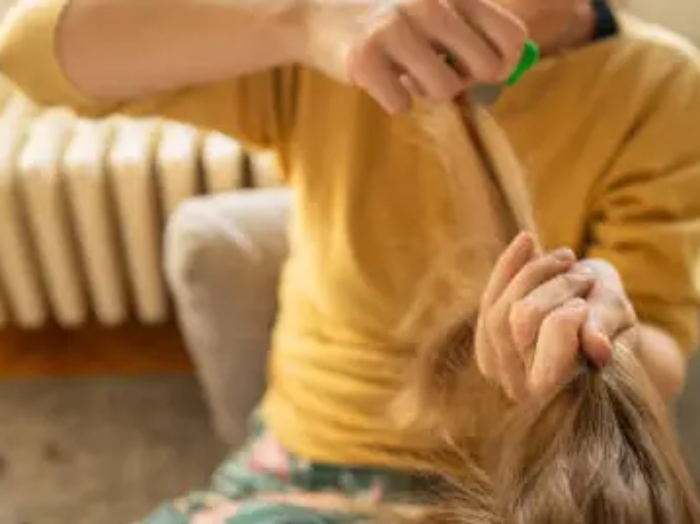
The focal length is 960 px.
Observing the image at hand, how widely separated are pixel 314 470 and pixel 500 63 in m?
0.44

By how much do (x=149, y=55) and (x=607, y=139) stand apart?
0.37 meters

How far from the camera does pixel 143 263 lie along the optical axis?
4.63 ft

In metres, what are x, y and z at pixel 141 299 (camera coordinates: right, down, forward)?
(-0.32, 0.06, 1.46)

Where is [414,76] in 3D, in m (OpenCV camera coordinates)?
(0.04, -0.12, 0.63)

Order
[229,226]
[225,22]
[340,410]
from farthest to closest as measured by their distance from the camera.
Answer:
1. [229,226]
2. [340,410]
3. [225,22]

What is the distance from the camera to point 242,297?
1072 millimetres

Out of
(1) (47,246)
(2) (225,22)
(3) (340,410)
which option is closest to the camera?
(2) (225,22)

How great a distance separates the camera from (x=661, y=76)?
0.80 metres

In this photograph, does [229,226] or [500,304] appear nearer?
[500,304]

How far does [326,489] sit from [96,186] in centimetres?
62

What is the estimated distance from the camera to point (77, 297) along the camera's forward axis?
1470 millimetres

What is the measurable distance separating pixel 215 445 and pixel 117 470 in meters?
0.15

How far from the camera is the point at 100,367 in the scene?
158cm

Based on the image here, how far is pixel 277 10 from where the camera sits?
72 centimetres

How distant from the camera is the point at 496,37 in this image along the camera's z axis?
2.00ft

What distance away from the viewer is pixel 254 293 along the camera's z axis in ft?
3.51

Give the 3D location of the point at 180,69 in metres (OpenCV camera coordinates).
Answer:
(-0.14, -0.15, 0.76)

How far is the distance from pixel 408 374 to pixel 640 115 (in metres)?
0.28

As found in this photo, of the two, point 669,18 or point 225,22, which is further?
point 669,18

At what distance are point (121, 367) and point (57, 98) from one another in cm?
87

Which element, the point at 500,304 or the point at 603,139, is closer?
the point at 500,304

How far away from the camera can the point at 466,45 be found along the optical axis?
612 millimetres
